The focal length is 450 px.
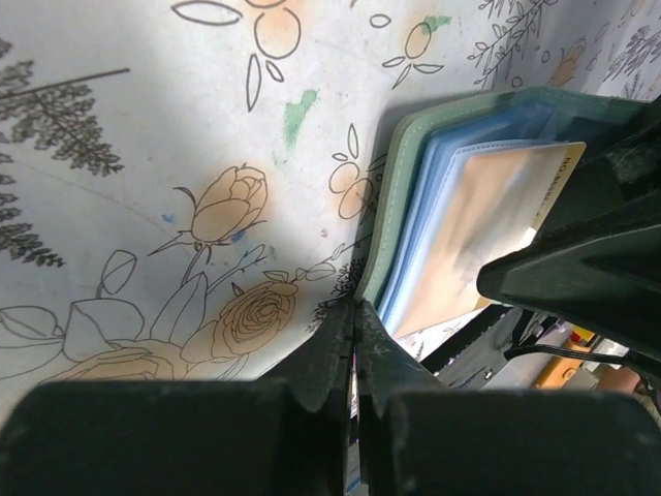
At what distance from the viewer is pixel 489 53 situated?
12.4cm

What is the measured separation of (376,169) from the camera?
120 millimetres

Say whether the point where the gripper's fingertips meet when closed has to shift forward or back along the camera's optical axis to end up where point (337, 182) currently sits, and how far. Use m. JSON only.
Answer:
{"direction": "back", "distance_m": 0.036}

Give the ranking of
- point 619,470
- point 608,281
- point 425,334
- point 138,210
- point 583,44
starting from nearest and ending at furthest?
1. point 619,470
2. point 138,210
3. point 608,281
4. point 583,44
5. point 425,334

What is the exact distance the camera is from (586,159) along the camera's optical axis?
0.506ft

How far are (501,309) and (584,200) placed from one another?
161 millimetres

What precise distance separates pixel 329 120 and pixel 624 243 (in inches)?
3.70

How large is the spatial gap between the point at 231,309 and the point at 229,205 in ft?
0.104

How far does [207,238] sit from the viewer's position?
0.314 ft

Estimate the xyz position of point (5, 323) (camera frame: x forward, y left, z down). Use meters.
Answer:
(0.078, 0.055, 0.013)

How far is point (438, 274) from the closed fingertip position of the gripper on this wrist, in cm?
3.4

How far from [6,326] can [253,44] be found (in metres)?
0.064

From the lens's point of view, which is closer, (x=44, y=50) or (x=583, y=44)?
(x=44, y=50)

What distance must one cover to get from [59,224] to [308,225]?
0.056m

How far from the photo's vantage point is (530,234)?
17.3cm

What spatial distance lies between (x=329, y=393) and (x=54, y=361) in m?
0.056

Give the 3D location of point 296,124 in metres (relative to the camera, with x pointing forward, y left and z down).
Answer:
(0.094, 0.007, -0.026)

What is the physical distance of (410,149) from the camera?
0.116m

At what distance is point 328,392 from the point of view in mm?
74

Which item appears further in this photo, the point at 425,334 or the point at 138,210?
the point at 425,334

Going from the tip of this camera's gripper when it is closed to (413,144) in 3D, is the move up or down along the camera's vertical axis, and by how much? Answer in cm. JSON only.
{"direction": "up", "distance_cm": 4.8}

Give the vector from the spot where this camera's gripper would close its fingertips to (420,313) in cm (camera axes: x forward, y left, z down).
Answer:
(1.9, -2.7, 0.5)

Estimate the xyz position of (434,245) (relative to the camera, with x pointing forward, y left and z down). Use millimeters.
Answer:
(143, -34, -1)

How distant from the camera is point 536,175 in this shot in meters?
0.148

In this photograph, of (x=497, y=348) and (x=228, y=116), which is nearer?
(x=228, y=116)

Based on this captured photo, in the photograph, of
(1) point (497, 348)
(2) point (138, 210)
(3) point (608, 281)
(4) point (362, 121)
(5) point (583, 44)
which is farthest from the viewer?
(1) point (497, 348)

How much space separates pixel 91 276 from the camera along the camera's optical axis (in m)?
0.084
